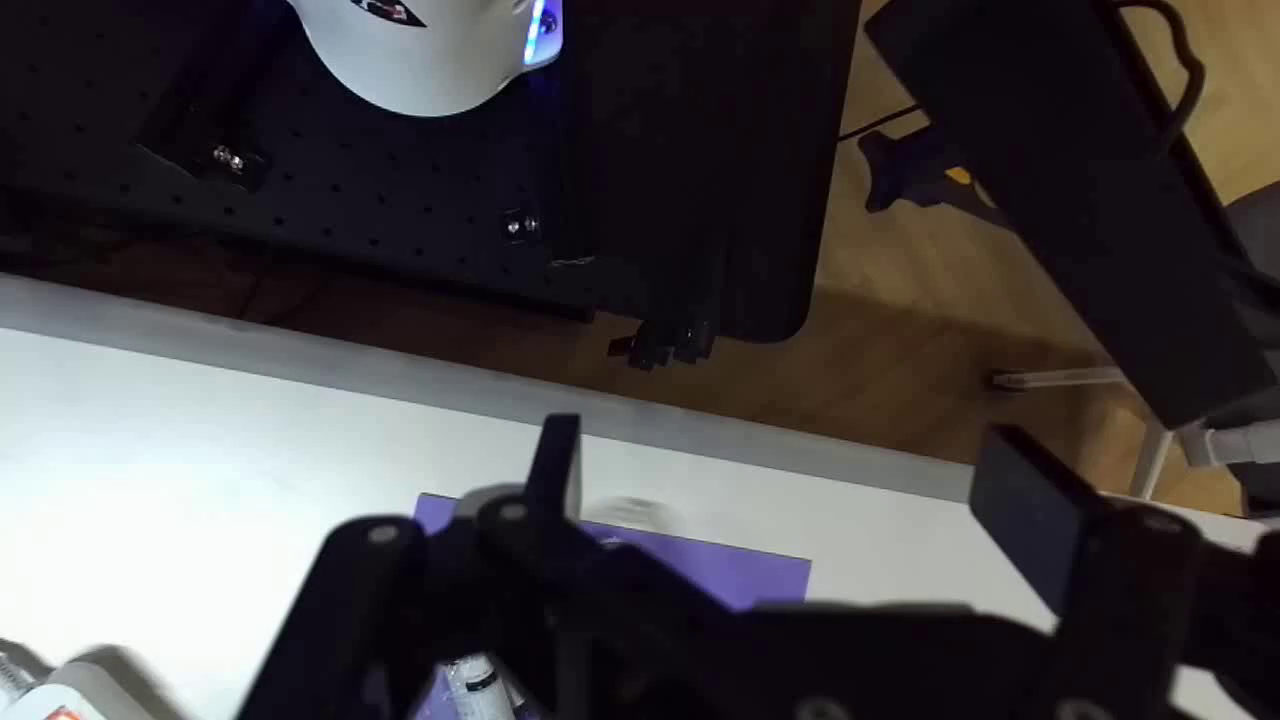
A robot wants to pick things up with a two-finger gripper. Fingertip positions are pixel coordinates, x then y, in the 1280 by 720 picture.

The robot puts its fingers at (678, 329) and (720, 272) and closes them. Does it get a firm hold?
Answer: No

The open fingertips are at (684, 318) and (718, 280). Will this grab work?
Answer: No

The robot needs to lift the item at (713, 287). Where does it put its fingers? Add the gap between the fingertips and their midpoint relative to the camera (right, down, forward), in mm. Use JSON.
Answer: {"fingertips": [[672, 289], [727, 301]], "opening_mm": 48, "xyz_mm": [46, -55, 592]}

